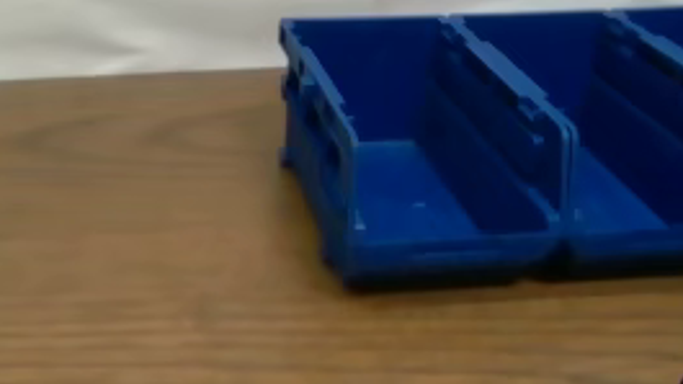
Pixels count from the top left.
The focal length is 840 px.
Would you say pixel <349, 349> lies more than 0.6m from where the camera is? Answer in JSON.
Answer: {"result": false}
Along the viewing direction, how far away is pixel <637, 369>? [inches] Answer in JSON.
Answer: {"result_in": 15.1}
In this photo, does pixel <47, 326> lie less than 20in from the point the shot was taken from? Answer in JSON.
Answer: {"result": true}
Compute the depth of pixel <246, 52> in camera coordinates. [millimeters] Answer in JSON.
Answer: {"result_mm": 613}
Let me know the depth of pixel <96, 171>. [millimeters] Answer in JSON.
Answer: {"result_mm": 478}
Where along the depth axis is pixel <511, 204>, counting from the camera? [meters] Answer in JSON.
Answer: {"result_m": 0.425}
